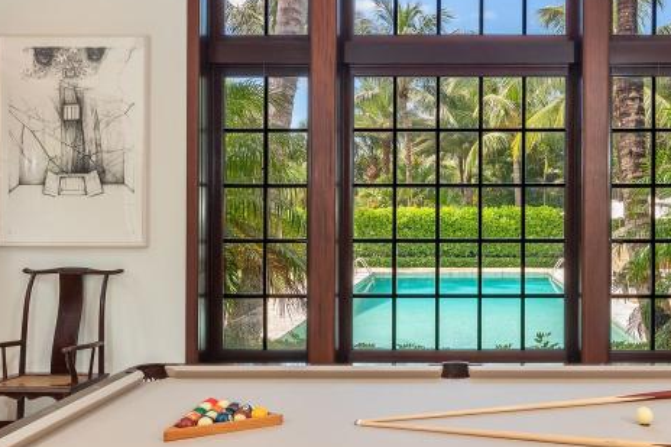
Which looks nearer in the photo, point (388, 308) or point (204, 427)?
point (204, 427)

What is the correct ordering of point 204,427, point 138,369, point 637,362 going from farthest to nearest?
point 637,362
point 138,369
point 204,427

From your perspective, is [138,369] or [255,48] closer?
[138,369]

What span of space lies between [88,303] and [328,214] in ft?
4.71

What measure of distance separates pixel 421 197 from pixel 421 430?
2.39m

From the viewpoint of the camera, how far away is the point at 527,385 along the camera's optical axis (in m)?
2.59

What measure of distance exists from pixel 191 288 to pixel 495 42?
2.17 metres

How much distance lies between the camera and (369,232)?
442 centimetres

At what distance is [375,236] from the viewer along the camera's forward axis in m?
4.42

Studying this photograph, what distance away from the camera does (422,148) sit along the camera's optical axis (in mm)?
4352

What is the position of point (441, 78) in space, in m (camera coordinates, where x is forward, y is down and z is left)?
(4.32, -0.83, -0.61)

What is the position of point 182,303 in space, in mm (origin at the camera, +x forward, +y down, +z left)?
(4423, 441, 824)

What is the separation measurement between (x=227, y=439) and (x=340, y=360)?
7.55ft

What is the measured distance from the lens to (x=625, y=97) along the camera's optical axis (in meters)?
4.19

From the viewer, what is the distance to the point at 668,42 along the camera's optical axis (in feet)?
13.4

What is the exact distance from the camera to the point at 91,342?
448cm

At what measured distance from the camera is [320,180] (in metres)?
4.28

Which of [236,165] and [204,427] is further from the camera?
[236,165]

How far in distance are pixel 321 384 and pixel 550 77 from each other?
7.90ft

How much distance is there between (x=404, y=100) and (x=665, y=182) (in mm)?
1573

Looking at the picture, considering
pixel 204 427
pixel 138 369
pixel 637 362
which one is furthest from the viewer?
pixel 637 362

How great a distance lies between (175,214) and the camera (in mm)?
4417

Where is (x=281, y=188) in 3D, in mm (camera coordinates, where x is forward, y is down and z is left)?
(4481, -200, 294)
